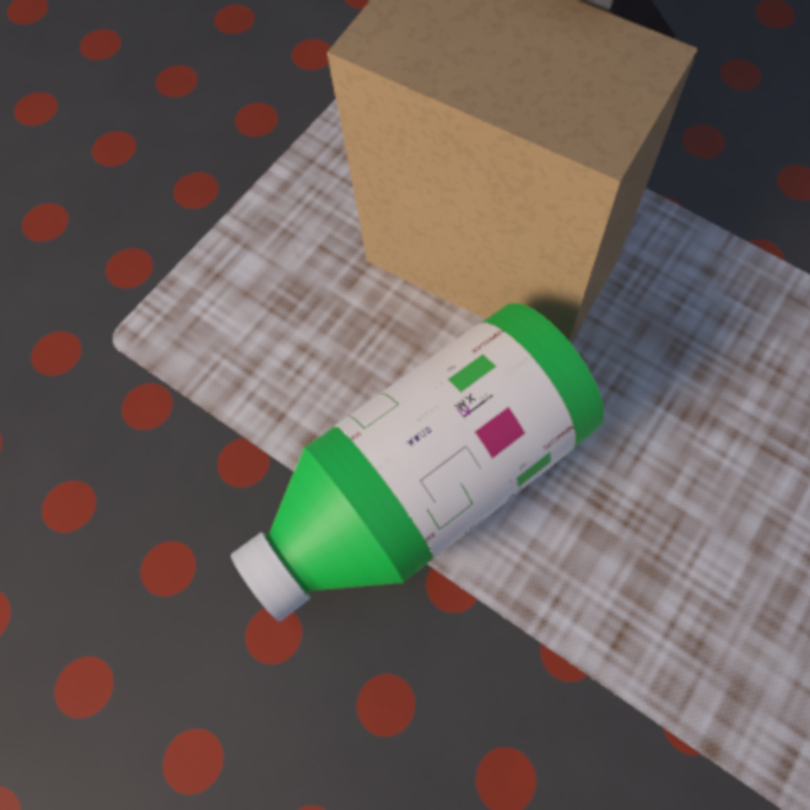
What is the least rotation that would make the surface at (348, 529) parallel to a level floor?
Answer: 39 deg
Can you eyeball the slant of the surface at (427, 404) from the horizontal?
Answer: 15 deg
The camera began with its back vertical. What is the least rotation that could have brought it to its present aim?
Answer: 68 deg
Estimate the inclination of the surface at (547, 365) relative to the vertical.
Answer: 77 deg
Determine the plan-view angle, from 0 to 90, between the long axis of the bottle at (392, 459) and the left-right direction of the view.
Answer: 37 deg
